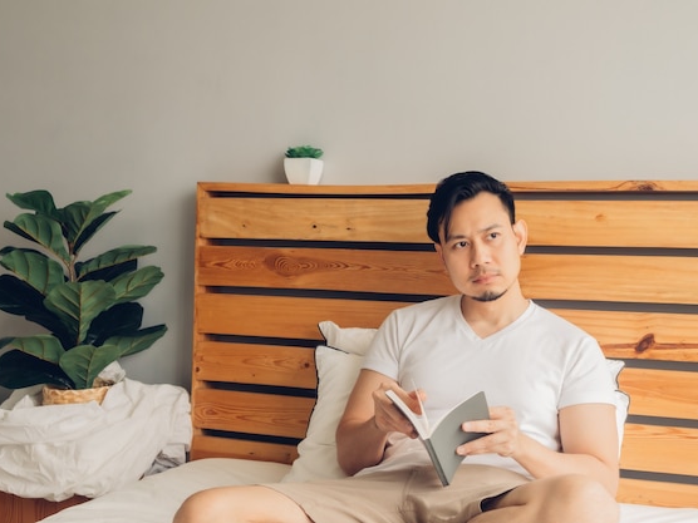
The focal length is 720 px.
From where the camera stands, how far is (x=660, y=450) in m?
1.85

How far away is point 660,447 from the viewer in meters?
1.85

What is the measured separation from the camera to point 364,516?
1378 millimetres

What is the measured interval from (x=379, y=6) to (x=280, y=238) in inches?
30.7

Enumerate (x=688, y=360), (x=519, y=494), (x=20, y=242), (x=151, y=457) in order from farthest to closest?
1. (x=20, y=242)
2. (x=151, y=457)
3. (x=688, y=360)
4. (x=519, y=494)

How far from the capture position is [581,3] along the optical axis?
199 centimetres

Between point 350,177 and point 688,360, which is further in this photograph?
point 350,177

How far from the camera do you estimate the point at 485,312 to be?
1.69 m

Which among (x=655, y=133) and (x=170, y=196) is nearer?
(x=655, y=133)

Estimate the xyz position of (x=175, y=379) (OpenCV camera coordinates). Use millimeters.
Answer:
(-594, 404, 2470)

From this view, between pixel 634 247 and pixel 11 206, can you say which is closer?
pixel 634 247

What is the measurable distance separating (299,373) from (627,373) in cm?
95

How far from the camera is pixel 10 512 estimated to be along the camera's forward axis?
2.13 metres

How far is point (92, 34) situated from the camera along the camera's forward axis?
260 cm

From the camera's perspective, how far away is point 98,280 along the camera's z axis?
88.4 inches

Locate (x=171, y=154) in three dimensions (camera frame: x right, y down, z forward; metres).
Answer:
(-0.61, -0.37, 2.49)

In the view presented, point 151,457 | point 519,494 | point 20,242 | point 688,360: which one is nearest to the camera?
point 519,494

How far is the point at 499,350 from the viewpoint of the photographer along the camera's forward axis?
1624mm

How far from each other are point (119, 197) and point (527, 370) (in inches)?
53.4

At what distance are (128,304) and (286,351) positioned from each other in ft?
1.87

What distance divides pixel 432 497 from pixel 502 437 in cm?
20

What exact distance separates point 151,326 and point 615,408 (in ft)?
5.14

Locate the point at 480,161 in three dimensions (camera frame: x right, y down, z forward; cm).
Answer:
(39, -30, 210)
